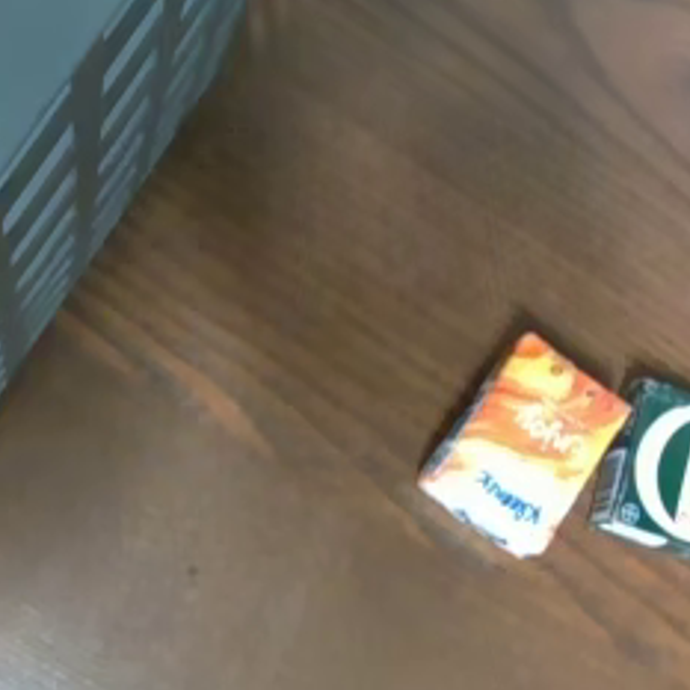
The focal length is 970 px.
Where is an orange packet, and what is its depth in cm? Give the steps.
Position in the image: (513, 463)
Endpoints: (472, 524), (582, 373)
Size in the image = sqrt((582 - 472)^2 + (524 - 373)^2) = 187 px
Actual size ≈ 7.5 cm
Depth = focal length * actual size / size in the image = 970 * 7.5 / 187 = 38.9 cm
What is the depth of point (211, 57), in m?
0.34
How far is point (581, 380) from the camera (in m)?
0.38
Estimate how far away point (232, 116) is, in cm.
40.1
